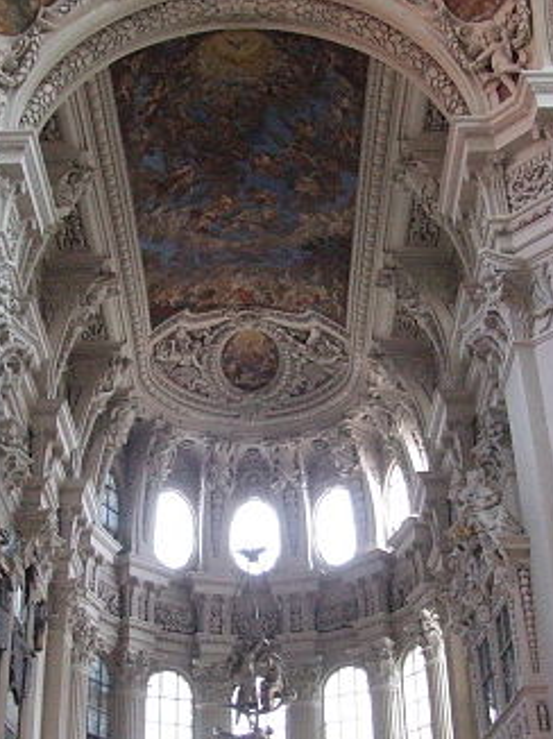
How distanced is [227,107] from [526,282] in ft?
25.3

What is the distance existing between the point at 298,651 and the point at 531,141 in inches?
506

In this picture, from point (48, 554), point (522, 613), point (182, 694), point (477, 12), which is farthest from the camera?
point (182, 694)

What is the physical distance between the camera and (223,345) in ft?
79.5

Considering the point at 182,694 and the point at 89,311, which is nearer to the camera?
the point at 89,311

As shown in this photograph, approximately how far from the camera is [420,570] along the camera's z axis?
70.2ft

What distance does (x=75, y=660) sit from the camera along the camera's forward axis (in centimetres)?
2001

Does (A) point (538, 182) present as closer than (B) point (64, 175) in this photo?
Yes

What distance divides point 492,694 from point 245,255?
1052 cm

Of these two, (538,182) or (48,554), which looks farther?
(48,554)

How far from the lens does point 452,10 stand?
596 inches

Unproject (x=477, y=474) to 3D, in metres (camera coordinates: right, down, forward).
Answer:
(2.57, 1.35, 14.93)

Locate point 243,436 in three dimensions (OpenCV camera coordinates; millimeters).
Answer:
(-711, 1450, 25109)

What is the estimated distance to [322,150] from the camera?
1923cm

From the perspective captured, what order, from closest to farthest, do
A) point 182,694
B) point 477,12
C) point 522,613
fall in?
point 522,613 → point 477,12 → point 182,694

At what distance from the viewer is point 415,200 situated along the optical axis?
59.3 ft

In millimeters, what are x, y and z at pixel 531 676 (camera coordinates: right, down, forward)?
(2583, 3109, 11675)

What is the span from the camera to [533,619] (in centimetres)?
1204

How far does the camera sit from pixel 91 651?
68.7 ft

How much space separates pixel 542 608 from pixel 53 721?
9752mm

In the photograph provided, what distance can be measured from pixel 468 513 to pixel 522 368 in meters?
2.96

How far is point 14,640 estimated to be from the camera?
13.5 m

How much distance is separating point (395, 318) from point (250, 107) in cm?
440
